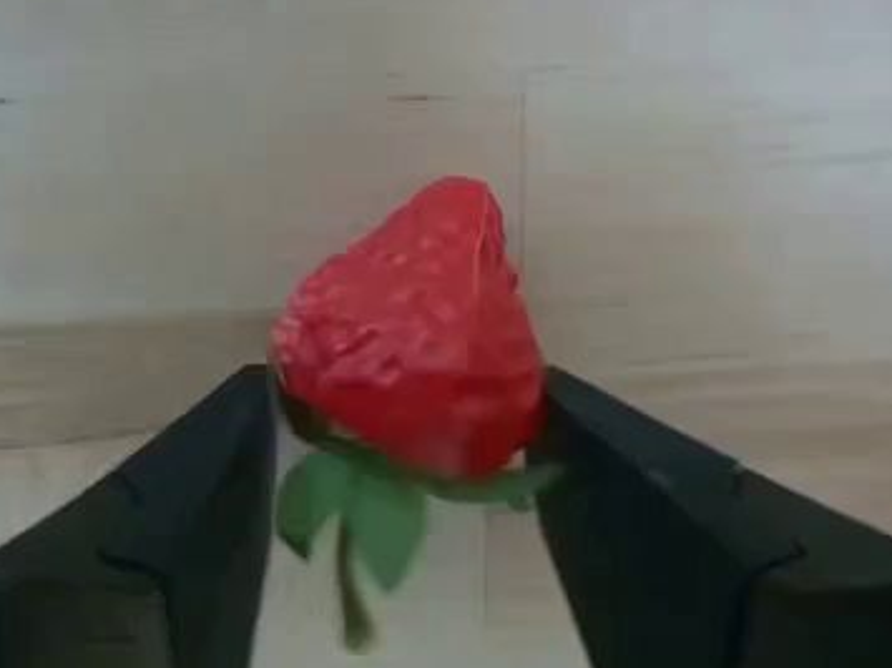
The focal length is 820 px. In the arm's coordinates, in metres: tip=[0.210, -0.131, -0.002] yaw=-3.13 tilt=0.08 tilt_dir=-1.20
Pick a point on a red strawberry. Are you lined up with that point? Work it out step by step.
Red strawberry: pixel (408, 355)
Spot straight below the gripper: (422, 399)
Gap right in the image ~ -0.003 m
Gap up in the image ~ 0.011 m
Image right, in the arm's axes = (cos(yaw), sin(yaw)) = (cos(-3.13), sin(-3.13)) = (-1.000, -0.012)
Image up, in the arm's axes = (-sin(yaw), cos(yaw)) = (0.012, -1.000)
Move = gap right * image right + gap up * image up = -0.003 * (-1.000, -0.012) + 0.011 * (0.012, -1.000) = (0.003, -0.011) m
Target = tip + move = (0.210, -0.131) + (0.003, -0.011) = (0.213, -0.142) m
Distance to move = sqrt(0.003**2 + (-0.011)**2) = 0.011 m
Lined up (within 0.02 m)? 0.011 < 0.02, so yes
